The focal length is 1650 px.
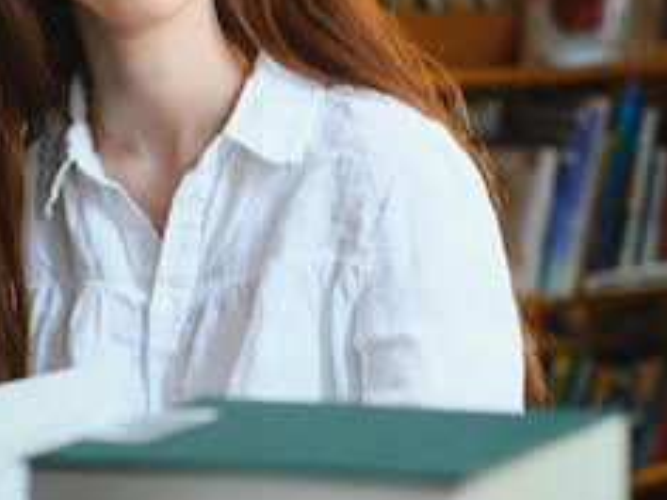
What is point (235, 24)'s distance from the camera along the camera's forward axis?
1.34 metres

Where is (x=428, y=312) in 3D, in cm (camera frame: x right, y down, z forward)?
(6, 4, 112)

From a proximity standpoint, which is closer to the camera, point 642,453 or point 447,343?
point 447,343

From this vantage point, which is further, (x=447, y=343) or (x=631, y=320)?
(x=631, y=320)

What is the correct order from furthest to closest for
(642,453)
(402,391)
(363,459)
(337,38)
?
(642,453), (337,38), (402,391), (363,459)

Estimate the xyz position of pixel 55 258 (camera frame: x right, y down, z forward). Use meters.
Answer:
(-0.23, 0.01, 1.37)

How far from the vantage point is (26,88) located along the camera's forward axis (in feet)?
4.67

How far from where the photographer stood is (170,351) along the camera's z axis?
4.11 feet

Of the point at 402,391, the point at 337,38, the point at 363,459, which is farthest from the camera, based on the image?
the point at 337,38

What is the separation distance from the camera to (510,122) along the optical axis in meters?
3.03

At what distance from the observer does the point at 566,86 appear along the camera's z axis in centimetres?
316

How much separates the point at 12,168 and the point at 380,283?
0.38 metres

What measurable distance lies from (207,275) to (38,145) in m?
0.25

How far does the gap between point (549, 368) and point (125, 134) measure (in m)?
1.84

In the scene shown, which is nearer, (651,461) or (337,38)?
(337,38)

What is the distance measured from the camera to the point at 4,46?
142 cm

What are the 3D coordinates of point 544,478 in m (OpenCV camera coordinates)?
(0.08, 0.08, 0.61)

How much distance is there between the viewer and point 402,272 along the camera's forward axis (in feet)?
3.76

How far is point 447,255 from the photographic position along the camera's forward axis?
1.15 m

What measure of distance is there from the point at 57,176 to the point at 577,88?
1960mm

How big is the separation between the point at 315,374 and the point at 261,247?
0.11m

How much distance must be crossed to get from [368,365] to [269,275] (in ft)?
0.37

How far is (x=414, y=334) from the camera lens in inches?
43.8
